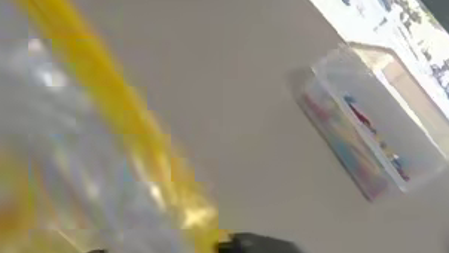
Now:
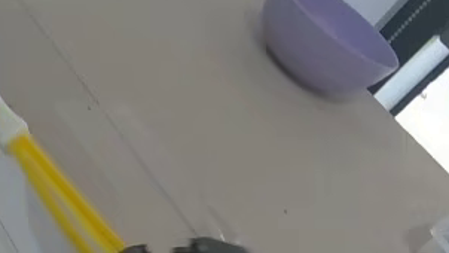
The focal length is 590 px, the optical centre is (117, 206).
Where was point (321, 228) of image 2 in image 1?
[200, 62]
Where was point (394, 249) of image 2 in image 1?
[275, 90]
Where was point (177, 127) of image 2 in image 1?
out of view
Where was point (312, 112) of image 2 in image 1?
out of view
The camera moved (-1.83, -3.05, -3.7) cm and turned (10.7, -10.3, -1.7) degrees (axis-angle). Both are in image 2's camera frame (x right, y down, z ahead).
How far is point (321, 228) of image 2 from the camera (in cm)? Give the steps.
In image 1: (200, 62)
Lens distortion: small
Without the rotation = (200, 62) rotated by (-10.7, 10.3, 1.7) degrees = (311, 176)
Shift in y = 176 − 228 = -52 px
Pixels from centre = 176 − 206 = -30 px
Depth = (focal length × move down − pixels from centre × move ahead) / shift = (590 × (-3.05) − (-30) × (-3.7)) / (-52) = (-1799.5 − 111) / (-52) = -1910.5 / (-52) = 36.7 cm
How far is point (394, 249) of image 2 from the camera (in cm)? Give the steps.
In image 1: (275, 90)
Lens distortion: small
Without the rotation = (275, 90) rotated by (-10.7, 10.3, 1.7) degrees = (394, 204)
Shift in y = 204 − 249 = -45 px
Pixels from centre = 204 − 206 = -2 px
Depth = (focal length × move down − pixels from centre × move ahead) / shift = (590 × (-3.05) − (-2) × (-3.7)) / (-45) = (-1799.5 − 7.4) / (-45) = -1806.9 / (-45) = 40.2 cm
